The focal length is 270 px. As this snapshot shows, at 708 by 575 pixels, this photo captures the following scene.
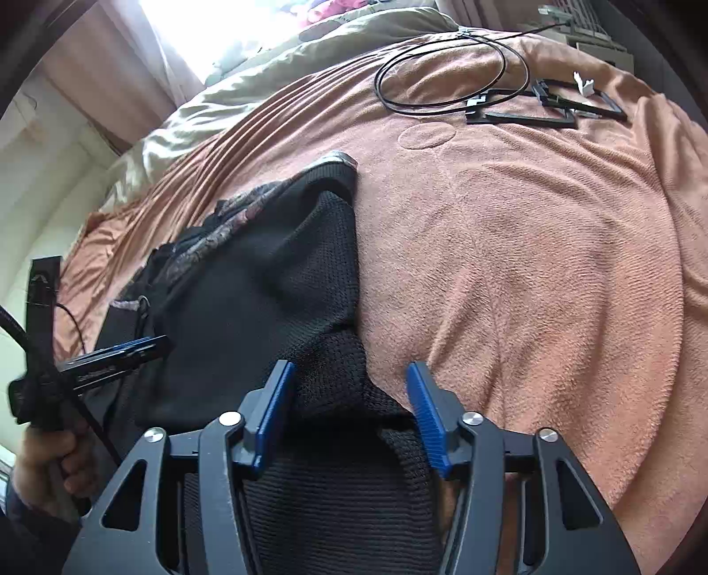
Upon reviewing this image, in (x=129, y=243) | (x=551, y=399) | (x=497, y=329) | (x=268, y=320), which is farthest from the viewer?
(x=129, y=243)

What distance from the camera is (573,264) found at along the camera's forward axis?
10.8 centimetres

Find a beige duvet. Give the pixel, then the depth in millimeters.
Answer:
[248,89], 630 millimeters

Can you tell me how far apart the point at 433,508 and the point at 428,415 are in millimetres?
43

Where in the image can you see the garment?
(266, 274)

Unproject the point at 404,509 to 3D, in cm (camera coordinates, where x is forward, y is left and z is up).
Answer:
(8.3, -2.1, -8.0)

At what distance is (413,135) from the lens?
0.235 m

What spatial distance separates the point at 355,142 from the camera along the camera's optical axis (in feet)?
0.888

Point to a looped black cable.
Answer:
(452, 75)

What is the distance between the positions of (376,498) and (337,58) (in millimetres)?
849

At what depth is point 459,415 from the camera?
75mm

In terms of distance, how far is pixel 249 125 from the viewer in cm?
40.6

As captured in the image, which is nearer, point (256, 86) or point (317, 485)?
point (317, 485)

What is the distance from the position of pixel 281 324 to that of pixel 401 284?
7.3cm

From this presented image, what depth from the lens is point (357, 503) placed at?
90mm

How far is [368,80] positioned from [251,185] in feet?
0.748

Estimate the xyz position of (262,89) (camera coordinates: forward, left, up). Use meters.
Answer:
(0.620, 0.249, 0.604)

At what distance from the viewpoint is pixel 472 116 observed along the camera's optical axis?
0.215 metres

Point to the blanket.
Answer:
(531, 266)

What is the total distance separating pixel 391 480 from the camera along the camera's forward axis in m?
0.093

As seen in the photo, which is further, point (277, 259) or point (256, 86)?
point (256, 86)
